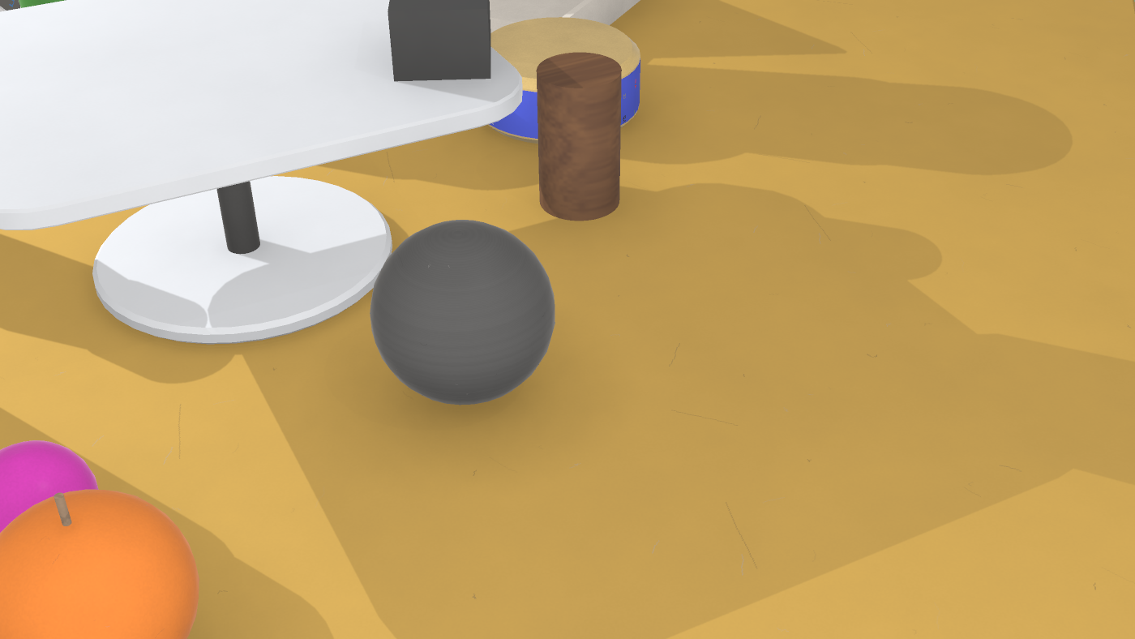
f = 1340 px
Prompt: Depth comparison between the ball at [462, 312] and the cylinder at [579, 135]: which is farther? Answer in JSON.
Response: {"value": "cylinder"}

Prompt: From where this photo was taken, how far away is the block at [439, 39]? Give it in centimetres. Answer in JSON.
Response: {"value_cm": 49.8}

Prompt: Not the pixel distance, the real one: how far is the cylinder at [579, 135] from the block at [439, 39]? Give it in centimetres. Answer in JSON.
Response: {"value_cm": 10.1}

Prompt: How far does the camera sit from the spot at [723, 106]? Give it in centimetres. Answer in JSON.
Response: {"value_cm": 69.9}

